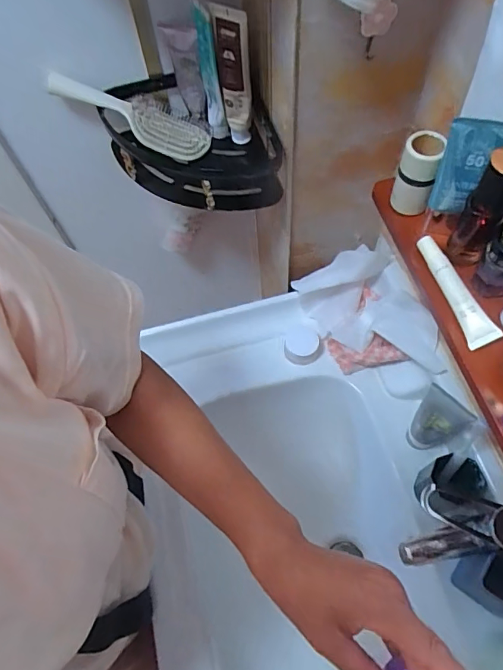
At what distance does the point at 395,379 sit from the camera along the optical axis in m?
0.682

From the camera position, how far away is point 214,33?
1.757 feet

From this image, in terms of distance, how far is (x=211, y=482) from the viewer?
1.212 ft

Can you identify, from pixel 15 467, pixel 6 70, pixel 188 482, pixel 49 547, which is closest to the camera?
pixel 15 467

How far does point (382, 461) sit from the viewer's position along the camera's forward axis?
0.671 m

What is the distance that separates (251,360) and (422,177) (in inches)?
15.18

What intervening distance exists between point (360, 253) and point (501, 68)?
1.041 feet

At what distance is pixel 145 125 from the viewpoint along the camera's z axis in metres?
0.629

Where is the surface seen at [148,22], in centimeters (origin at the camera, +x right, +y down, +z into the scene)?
(-13.1, -39.6, 57.8)

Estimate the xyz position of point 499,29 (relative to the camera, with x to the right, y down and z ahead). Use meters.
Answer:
(0.194, -0.239, 0.357)

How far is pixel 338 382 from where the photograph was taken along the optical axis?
0.686m

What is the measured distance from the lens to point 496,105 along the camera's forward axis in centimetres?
38.2

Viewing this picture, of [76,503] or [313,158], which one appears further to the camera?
[313,158]

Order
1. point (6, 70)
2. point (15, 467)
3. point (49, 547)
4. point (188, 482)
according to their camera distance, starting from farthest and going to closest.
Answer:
point (6, 70) > point (188, 482) > point (49, 547) > point (15, 467)

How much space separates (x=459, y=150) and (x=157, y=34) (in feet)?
1.411

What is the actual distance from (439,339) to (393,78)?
1.073 ft

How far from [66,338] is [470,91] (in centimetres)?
40.6

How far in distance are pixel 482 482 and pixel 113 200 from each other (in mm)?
680

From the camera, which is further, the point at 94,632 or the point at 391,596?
the point at 94,632

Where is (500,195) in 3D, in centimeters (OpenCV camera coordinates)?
(20.2, -11.4, 36.9)

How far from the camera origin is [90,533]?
31.1cm

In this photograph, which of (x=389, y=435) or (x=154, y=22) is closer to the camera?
(x=154, y=22)

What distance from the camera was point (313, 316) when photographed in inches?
28.26
